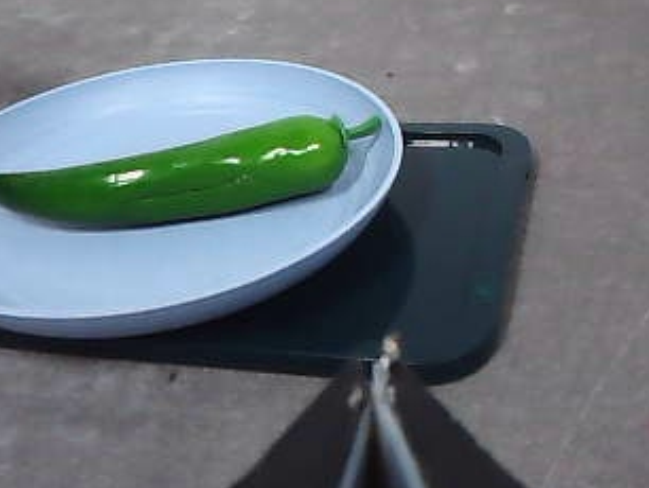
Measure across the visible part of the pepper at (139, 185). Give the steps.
Real size ≈ 13.6 cm
Edge pixels: (9, 207), (348, 150)
Size in the image = sqrt((348 - 9)^2 + (207 - 150)^2) = 344 px
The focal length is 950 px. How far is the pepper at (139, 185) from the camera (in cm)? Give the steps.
Distance = focal length * real size / size in the image = 950 * 13.6 / 344 = 37.6 cm
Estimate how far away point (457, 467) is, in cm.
9.7
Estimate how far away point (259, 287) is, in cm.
31.6
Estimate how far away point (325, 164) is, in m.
0.382
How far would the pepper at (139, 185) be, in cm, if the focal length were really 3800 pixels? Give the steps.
Distance = focal length * real size / size in the image = 3800 * 13.6 / 344 = 150.2 cm
